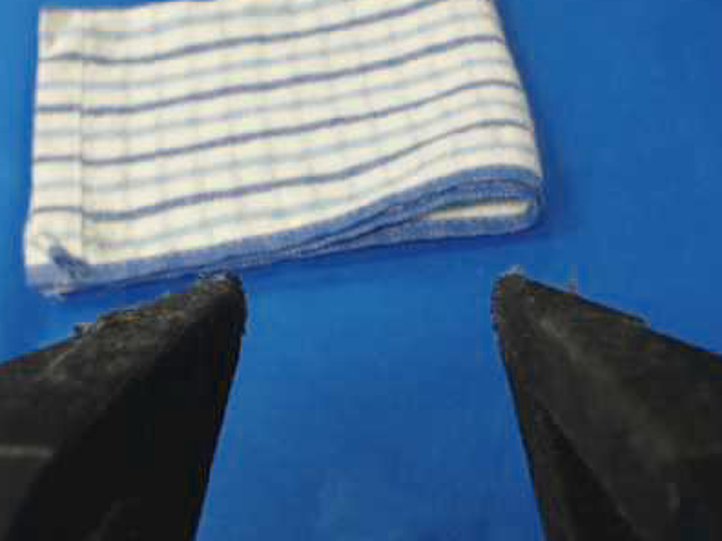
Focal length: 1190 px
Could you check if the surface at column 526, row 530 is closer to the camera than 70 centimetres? yes
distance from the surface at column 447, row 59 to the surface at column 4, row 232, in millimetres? I get 176 millimetres.
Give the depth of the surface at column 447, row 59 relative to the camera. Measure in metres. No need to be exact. Somewhere near 0.45 metres.
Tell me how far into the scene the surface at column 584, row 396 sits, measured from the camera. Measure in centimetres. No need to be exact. Somewhere near 11 centimetres.
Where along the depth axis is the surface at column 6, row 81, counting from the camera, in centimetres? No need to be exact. I'd say 49 centimetres.
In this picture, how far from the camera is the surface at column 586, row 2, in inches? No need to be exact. Around 19 inches.
